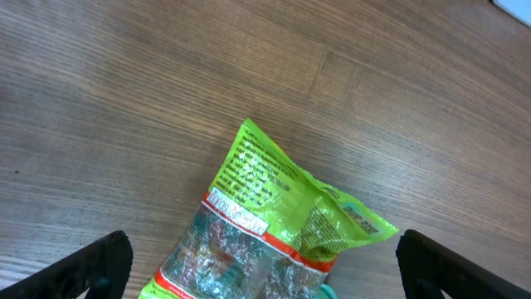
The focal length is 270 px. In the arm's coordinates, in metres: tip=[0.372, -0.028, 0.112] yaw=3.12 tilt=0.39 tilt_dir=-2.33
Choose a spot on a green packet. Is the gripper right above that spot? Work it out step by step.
Green packet: pixel (277, 223)
Spot straight below the gripper: (225, 170)
Gap right in the image ≈ 0.033 m
Gap up in the image ≈ -0.033 m
Image right, in the arm's axes = (cos(yaw), sin(yaw)) = (cos(3.12), sin(3.12)) = (-1.000, 0.022)
Image up, in the arm's axes = (-sin(yaw), cos(yaw)) = (-0.022, -1.000)
Move = gap right · image right + gap up · image up = 0.033 · (-1.000, 0.022) + (-0.033) · (-0.022, -1.000) = (-0.032, 0.034) m
Target = tip + move = (0.372, -0.028) + (-0.032, 0.034) = (0.340, 0.006) m
Length of the move = √((-0.032)² + 0.034²) = 0.047 m
Lined up (within 0.02 m)? 0.047 ≥ 0.02, so no
